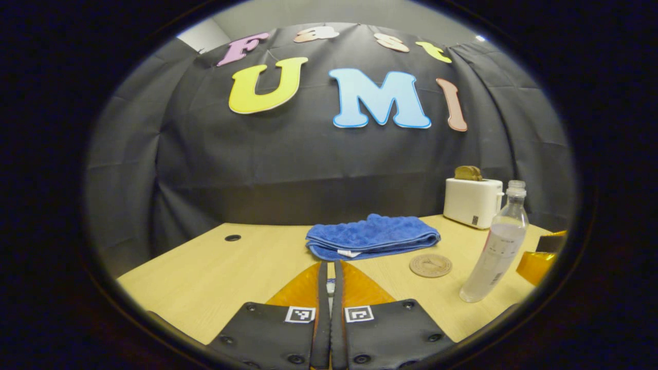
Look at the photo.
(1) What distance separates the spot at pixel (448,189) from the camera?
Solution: around 49.9cm
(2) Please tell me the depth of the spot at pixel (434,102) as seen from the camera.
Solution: around 50.0cm
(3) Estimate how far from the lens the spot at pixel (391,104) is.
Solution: around 53.4cm
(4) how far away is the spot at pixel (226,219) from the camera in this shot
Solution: around 59.9cm
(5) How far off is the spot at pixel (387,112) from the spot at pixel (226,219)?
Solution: around 82.4cm
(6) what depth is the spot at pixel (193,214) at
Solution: around 56.9cm
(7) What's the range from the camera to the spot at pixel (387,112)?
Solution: around 54.1cm
